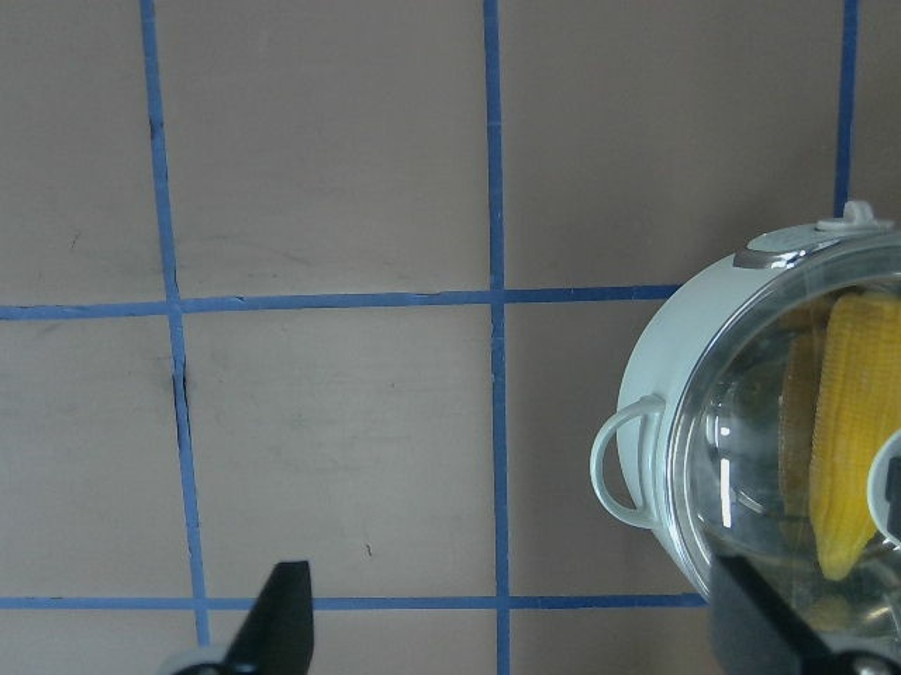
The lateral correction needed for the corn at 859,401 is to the right.
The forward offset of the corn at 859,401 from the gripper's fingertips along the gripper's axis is 22 cm.
